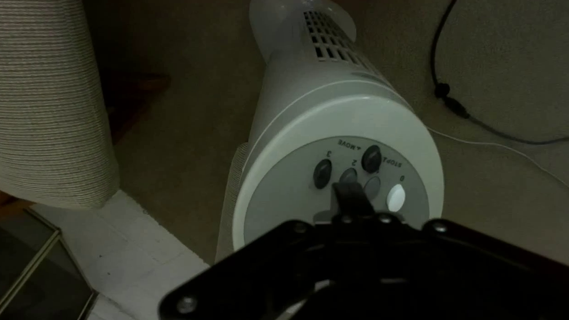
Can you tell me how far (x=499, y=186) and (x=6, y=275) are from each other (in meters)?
1.62

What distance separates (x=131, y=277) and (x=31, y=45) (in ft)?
3.61

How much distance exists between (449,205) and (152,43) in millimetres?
1067

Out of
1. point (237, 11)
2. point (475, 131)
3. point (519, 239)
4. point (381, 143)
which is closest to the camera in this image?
point (381, 143)

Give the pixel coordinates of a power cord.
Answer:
(495, 130)

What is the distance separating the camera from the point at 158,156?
3.412 feet

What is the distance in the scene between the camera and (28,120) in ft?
1.49

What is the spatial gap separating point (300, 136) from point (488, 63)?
92.9 cm

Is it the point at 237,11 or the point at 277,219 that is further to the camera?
the point at 237,11

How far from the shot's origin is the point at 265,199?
0.22 m

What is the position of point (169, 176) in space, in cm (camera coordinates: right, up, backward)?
(-36.9, -5.2, -107.3)

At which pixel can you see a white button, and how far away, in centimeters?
(397, 197), 21.8 centimeters

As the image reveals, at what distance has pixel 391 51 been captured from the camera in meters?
0.90

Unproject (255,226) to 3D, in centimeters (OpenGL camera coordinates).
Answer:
(-1.9, -4.5, -22.3)

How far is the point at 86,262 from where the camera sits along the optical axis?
4.118 feet

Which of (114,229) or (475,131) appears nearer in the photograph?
(475,131)

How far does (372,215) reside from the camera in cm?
13.2

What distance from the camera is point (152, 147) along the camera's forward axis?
1025 mm

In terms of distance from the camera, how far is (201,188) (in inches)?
43.15
